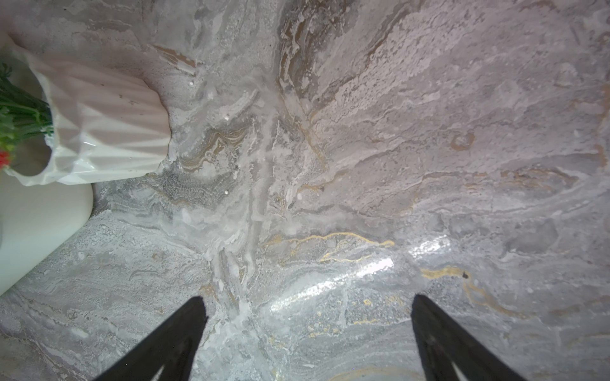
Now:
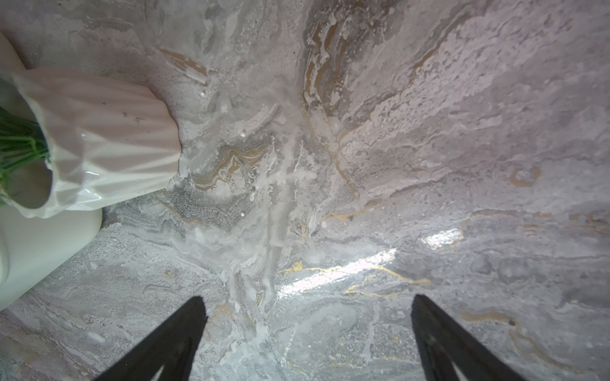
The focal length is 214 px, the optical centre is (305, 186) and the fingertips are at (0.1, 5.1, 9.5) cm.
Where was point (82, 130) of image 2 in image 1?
[82, 105]
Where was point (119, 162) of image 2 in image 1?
[114, 137]
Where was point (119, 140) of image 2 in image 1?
[114, 117]
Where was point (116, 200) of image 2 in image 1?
[109, 177]
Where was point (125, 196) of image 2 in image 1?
[117, 172]
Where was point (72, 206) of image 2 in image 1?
[68, 177]
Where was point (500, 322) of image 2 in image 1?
[455, 276]
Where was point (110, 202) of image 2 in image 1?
[103, 177]
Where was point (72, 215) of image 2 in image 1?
[67, 196]
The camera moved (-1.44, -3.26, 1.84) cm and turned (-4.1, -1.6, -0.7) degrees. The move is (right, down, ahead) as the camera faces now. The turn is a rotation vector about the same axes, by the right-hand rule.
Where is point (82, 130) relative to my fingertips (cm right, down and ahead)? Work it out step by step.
Match in image 1: (82, 105)
Lens distortion: small
Without the rotation = (82, 105) rotated by (4.1, 1.6, 0.7) degrees = (89, 87)
Shift in y = 87 - 130 = -43 px
Pixels from centre = 87 - 186 = -99 px
Depth = (focal length * move down - pixels from centre * move ahead) / shift = (214 * (-3.26) - (-99) * 1.84) / (-43) = (-697.64 - (-182.16)) / (-43) = -515.48 / (-43) = 12.0 cm
Right of the camera = (x - centre x) * depth / focal length = (82 - 305) * 12.0 / 214 = -12.5 cm
Down from the camera = (y - centre y) * depth / focal length = (130 - 186) * 12.0 / 214 = -3.1 cm
Offset = (right, down, depth) - fingertips = (-12.5, -3.1, 12.0) - (0.1, 5.1, 9.5) = (-12.6, -8.2, 2.5) cm
Between the fingers? no
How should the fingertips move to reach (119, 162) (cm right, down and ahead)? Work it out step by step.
Match in image 1: (114, 137)
Lens distortion: small
Without the rotation = (114, 137) rotated by (4.1, 1.6, 0.7) degrees = (122, 120)
Shift in y = 120 - 162 = -42 px
Pixels from centre = 120 - 186 = -66 px
Depth = (focal length * move down - pixels from centre * move ahead) / shift = (214 * (-3.26) - (-66) * 1.84) / (-42) = (-697.64 - (-121.44)) / (-42) = -576.2 / (-42) = 13.7 cm
Right of the camera = (x - centre x) * depth / focal length = (119 - 305) * 13.7 / 214 = -11.9 cm
Down from the camera = (y - centre y) * depth / focal length = (162 - 186) * 13.7 / 214 = -1.5 cm
Offset = (right, down, depth) - fingertips = (-11.9, -1.5, 13.7) - (0.1, 5.1, 9.5) = (-12.0, -6.6, 4.2) cm
Between the fingers? no
